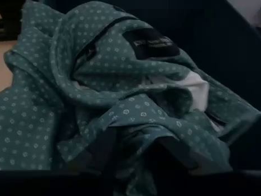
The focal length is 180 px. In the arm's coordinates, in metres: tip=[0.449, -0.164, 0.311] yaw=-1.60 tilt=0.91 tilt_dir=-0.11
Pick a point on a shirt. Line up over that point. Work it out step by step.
Shirt: pixel (135, 126)
Spot straight below the gripper: (130, 132)
Gap right in the picture ≈ 0.001 m
Gap up in the picture ≈ 0.000 m
Picture right, in the arm's axes = (cos(yaw), sin(yaw)) = (cos(-1.60), sin(-1.60)) = (-0.029, -1.000)
Picture up, in the arm's axes = (-sin(yaw), cos(yaw)) = (1.000, -0.029)
Move = gap right * picture right + gap up * picture up = 0.001 * (-0.029, -1.000) + 0.000 * (1.000, -0.029) = (0.000, -0.001) m
Target = tip + move = (0.449, -0.164) + (0.000, -0.001) = (0.449, -0.165) m
Distance to move = sqrt(0.000^2 + (-0.001)^2) = 0.001 m
Lined up before the move (within 0.02 m)? 0.001 < 0.02, so yes
